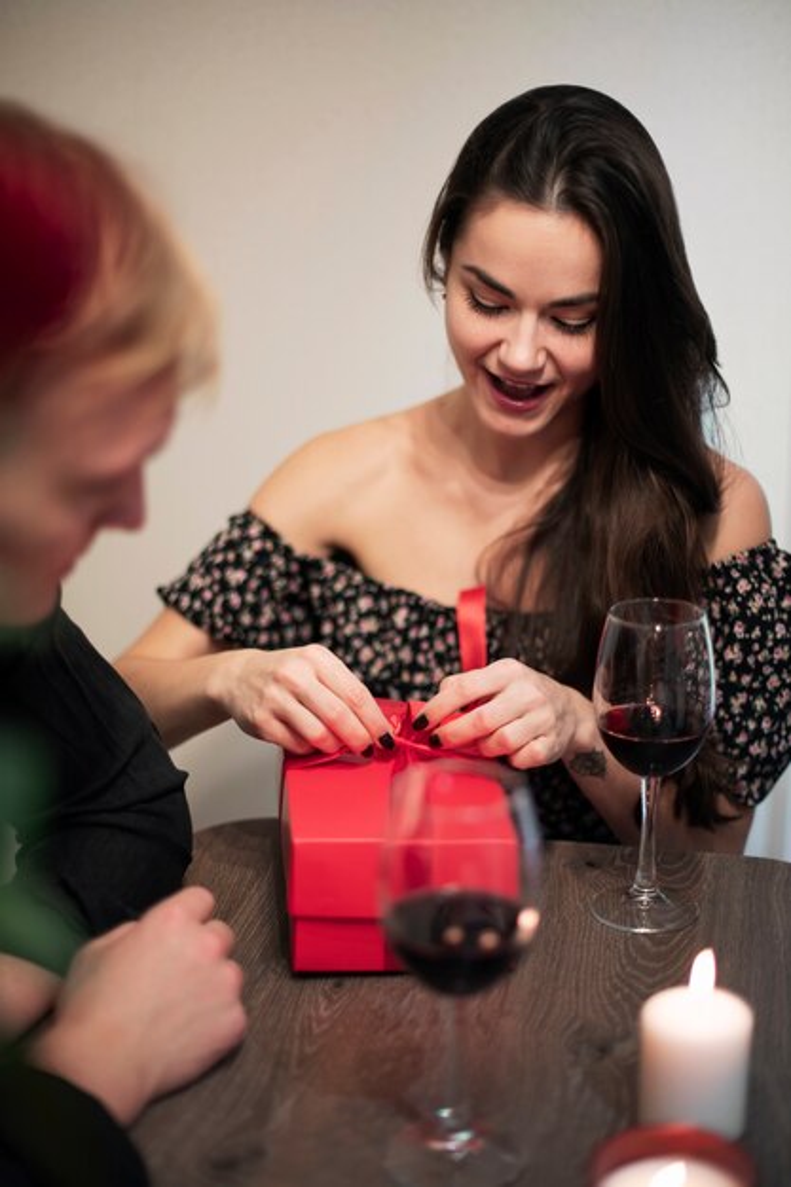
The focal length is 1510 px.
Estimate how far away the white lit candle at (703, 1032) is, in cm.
98.5
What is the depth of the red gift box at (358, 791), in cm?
120.1
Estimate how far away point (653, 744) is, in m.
1.290
